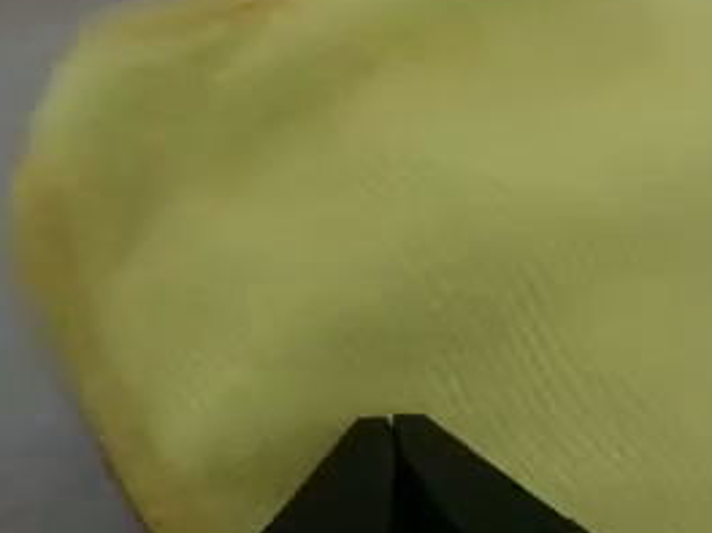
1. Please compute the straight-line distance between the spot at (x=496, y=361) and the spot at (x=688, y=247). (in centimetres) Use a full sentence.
The distance separating the spot at (x=496, y=361) and the spot at (x=688, y=247) is roughly 4 cm.
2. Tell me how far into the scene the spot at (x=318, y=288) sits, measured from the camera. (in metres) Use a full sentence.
The depth of the spot at (x=318, y=288) is 0.11 m.
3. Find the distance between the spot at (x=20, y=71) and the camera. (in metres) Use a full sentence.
The range from the camera to the spot at (x=20, y=71) is 0.12 m.
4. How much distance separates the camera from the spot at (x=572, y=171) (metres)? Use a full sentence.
The camera sees the spot at (x=572, y=171) at a depth of 0.13 m.
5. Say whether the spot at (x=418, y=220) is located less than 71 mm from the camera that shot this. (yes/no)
No.
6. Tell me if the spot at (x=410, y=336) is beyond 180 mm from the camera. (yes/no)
No.
